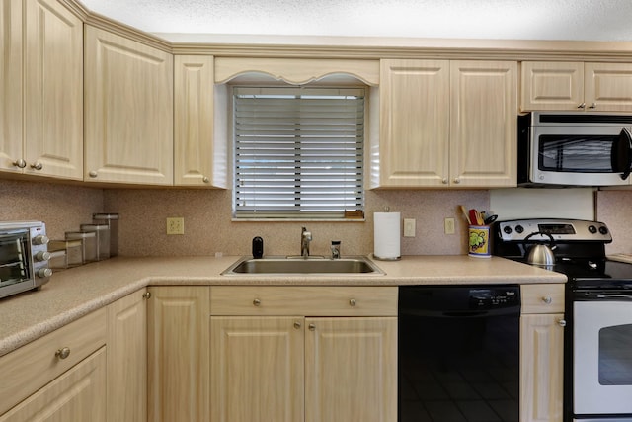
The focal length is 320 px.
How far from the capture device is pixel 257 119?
2199 millimetres

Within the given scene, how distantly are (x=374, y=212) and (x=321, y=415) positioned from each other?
3.80 feet

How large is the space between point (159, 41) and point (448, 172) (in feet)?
5.78

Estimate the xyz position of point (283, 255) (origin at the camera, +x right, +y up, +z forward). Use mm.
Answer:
(-216, -299, 2145)

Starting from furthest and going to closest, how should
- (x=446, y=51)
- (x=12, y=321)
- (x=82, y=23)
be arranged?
(x=446, y=51) > (x=82, y=23) > (x=12, y=321)

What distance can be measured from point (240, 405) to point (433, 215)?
1.60m

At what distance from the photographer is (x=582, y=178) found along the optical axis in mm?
1833

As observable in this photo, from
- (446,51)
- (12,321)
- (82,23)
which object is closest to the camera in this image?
(12,321)

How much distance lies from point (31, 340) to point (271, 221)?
140 centimetres

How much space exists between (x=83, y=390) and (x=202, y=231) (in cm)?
116

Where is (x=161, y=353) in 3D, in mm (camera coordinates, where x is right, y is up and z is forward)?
(-709, -653, 1463)

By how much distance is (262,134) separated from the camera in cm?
220

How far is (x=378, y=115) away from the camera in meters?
1.87

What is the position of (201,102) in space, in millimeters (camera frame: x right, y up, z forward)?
(-644, 613, 1800)

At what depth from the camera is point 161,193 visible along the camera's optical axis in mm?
2105

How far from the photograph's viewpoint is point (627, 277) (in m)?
1.56

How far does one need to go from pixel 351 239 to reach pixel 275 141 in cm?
85

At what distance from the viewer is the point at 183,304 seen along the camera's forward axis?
1.48 meters

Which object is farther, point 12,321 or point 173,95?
point 173,95

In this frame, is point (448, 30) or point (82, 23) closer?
point (82, 23)

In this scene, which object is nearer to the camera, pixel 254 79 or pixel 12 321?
pixel 12 321

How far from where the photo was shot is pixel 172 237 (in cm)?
211

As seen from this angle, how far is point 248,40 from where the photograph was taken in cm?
211
